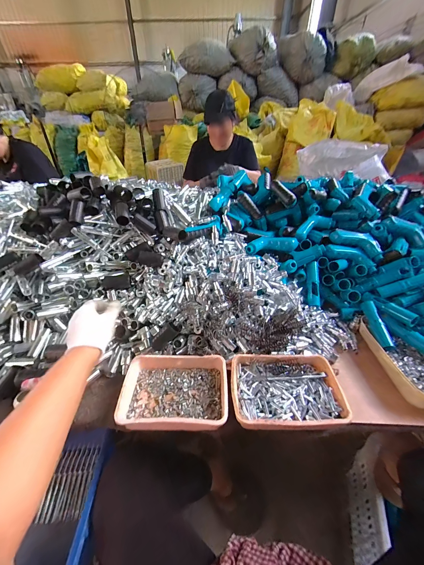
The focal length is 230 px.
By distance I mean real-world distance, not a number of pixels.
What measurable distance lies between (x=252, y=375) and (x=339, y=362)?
215 mm

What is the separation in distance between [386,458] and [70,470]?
0.795 meters

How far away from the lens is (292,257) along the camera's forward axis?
648mm

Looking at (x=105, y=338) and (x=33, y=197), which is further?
(x=33, y=197)

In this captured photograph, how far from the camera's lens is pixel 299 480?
855 mm

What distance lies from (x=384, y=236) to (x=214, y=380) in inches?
23.89

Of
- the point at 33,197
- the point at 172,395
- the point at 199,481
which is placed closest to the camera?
the point at 172,395

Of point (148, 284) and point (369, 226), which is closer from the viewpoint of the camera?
point (148, 284)

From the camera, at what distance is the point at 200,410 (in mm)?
449

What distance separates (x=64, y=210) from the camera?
0.629 metres

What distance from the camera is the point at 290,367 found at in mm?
485

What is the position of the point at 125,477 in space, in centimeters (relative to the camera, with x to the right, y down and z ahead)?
(-18.3, 41.2, 49.0)

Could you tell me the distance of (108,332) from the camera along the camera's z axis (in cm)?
39.8

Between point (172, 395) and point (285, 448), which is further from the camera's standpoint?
point (285, 448)

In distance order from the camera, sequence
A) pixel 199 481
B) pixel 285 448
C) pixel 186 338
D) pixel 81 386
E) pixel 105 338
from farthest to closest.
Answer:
pixel 285 448
pixel 199 481
pixel 186 338
pixel 105 338
pixel 81 386

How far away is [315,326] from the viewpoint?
0.568m

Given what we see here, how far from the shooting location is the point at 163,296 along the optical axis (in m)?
0.599

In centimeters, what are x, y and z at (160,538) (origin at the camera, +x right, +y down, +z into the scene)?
(-10.0, 49.7, 45.1)

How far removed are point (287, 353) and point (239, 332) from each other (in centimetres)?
11.5

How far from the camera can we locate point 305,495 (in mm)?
830

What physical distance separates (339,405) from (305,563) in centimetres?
24.7

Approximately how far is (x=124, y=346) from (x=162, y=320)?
0.111 meters

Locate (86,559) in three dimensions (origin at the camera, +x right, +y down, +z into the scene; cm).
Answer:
(-24.7, 54.4, 45.7)
